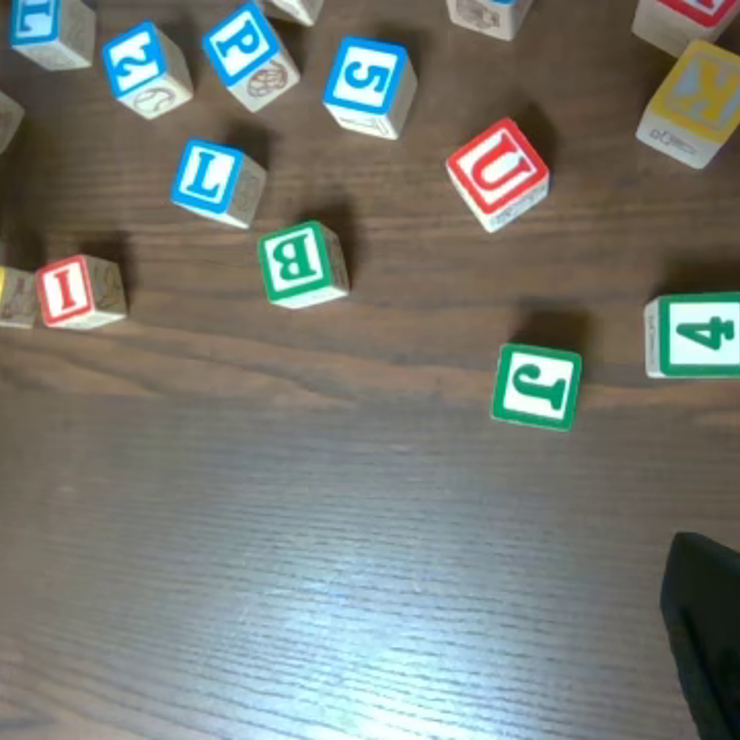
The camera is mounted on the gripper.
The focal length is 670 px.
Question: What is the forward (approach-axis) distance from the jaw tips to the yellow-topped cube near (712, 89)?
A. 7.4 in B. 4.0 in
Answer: A.

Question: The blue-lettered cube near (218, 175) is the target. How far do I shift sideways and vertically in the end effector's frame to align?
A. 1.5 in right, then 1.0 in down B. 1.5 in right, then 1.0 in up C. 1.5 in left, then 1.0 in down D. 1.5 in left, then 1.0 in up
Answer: D.

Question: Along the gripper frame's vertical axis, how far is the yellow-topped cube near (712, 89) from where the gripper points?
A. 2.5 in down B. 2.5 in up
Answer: B.

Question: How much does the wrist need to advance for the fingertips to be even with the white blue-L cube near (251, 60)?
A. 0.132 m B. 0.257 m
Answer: B.

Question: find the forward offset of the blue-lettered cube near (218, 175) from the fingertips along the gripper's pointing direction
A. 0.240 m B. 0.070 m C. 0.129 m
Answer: A.

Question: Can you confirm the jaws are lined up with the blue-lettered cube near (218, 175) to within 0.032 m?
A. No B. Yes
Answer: A.

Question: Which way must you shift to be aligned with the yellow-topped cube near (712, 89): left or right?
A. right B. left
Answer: A.

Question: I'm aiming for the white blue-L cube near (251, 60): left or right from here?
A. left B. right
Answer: A.

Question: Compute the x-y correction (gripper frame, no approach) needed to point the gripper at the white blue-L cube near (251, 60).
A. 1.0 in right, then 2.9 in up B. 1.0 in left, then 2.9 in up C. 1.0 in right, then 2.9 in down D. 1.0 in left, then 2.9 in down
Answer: B.

